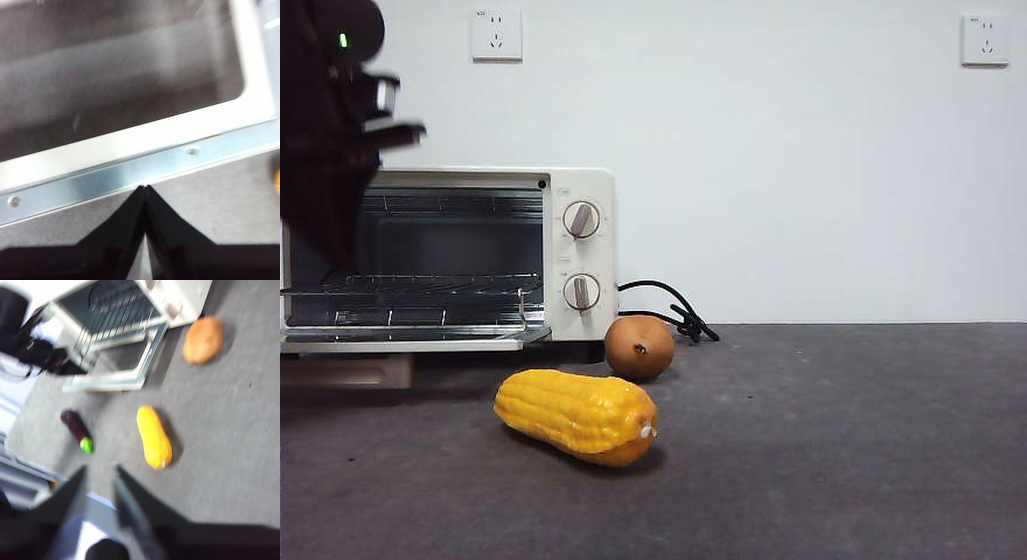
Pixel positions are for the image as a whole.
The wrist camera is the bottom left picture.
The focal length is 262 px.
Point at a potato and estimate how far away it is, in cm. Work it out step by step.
Location: (202, 340)
Endpoints: (202, 317), (202, 364)
Apparent span = 364 - 317 = 47 px
Real span ≈ 8.5 cm
Depth = focal length · real span / apparent span = 262 · 8.5 / 47 = 47.4 cm
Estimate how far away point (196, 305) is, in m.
0.515
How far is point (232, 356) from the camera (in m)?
0.467
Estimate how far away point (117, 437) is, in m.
0.572
